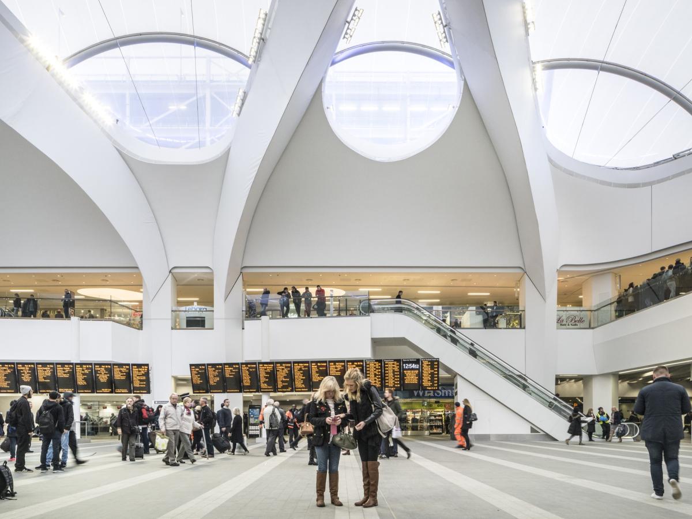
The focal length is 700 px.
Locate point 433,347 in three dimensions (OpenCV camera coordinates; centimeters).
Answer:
(330, 332, 2627)

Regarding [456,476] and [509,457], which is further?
[509,457]

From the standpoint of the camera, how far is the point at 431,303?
34469mm

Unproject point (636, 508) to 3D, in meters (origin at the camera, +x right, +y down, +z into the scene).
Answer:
(3.08, 2.64, 7.36)

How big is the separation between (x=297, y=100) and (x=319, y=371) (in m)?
10.1

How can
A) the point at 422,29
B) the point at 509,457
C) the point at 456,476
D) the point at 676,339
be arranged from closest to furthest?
the point at 456,476, the point at 509,457, the point at 676,339, the point at 422,29

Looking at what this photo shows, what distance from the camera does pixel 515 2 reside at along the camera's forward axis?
1894cm

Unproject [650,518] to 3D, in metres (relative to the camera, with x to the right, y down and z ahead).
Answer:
(2.93, 2.49, 6.69)

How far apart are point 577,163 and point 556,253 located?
13.6 feet

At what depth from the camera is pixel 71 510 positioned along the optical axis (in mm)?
7691

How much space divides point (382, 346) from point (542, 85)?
513 inches

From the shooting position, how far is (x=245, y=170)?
26.1 m

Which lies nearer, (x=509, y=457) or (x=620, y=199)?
(x=509, y=457)

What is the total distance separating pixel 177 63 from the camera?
28531 millimetres

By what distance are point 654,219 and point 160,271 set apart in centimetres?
2092

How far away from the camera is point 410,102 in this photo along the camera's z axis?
30.6m

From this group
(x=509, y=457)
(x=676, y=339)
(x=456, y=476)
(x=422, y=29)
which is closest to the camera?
(x=456, y=476)

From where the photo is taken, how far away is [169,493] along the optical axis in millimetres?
9195

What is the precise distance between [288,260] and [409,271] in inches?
216

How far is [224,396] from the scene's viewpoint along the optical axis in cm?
2898

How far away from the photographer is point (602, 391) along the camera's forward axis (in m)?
30.8

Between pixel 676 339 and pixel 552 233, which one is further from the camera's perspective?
pixel 552 233

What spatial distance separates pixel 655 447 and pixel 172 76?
25.3 meters
